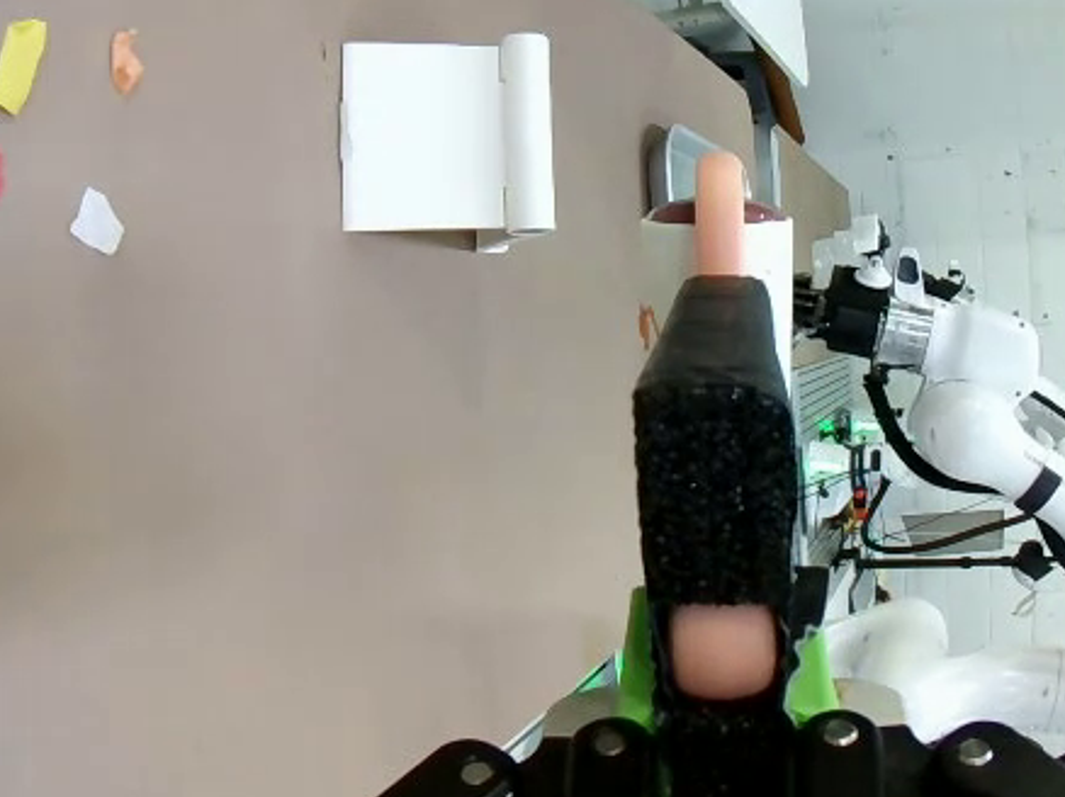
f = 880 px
(1) Does the stand measure less than 0.3m from side to side?
Solution: Yes.
(2) Which one's nearer, the lint roller or the stand?
Solution: The lint roller.
(3) What's the depth to the table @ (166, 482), in m?
Solution: About 0.324m.
(4) What's the distance between the stand @ (426, 137) and the table, in m?
Solution: About 0.224m.
